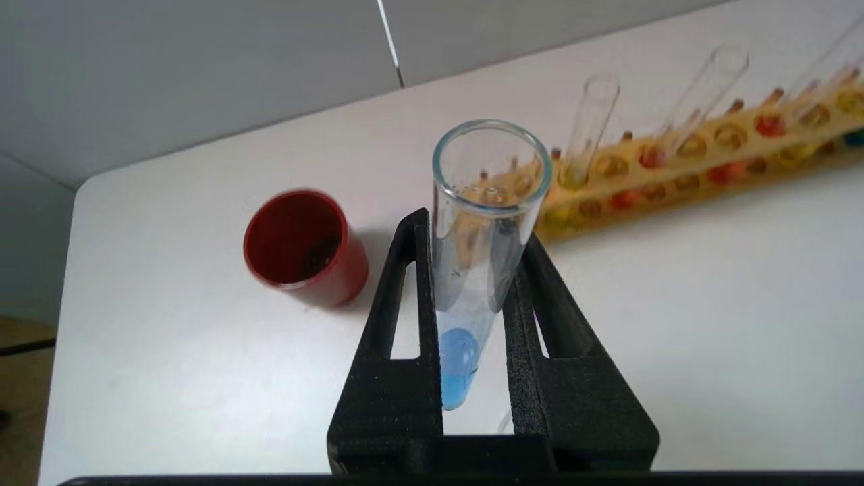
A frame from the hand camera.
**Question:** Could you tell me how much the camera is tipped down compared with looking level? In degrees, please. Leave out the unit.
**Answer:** 66

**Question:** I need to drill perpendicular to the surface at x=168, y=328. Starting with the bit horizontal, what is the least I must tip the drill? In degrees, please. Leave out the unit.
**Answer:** 90

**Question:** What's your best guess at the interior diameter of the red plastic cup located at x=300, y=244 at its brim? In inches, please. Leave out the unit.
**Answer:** 3.0

